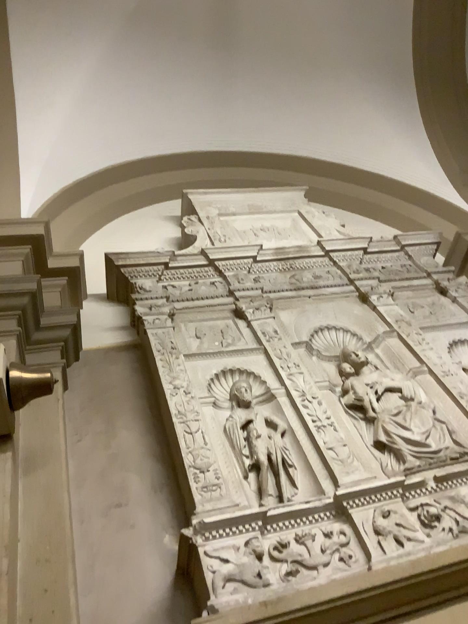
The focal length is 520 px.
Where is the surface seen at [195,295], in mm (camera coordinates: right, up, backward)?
(-231, 91, -3027)

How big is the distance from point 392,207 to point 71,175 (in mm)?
2603

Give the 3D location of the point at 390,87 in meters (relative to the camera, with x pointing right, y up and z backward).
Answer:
(1.30, 1.87, -4.37)

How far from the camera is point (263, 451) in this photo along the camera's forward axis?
2166 mm

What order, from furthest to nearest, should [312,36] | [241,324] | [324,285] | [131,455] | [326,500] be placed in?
[312,36]
[324,285]
[241,324]
[131,455]
[326,500]

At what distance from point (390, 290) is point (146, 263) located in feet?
5.01

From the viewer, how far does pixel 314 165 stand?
4.64 meters

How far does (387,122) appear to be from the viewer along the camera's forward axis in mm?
4426

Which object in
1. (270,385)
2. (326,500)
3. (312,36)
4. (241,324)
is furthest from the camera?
(312,36)

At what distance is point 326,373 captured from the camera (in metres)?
2.64

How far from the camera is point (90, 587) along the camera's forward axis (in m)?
1.79

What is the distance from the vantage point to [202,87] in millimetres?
4363

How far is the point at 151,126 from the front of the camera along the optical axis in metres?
4.23

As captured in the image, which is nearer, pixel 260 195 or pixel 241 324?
pixel 241 324

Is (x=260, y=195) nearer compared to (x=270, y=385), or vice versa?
(x=270, y=385)

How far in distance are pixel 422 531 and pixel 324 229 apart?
2285 millimetres

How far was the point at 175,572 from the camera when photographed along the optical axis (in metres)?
1.88

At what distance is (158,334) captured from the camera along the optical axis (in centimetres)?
264

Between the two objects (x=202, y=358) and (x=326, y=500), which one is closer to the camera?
(x=326, y=500)

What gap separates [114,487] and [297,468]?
75cm

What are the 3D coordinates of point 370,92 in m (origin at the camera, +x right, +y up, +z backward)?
(1.15, 1.85, -4.42)

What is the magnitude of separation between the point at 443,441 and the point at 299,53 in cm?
350

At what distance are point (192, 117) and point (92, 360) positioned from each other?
256 centimetres
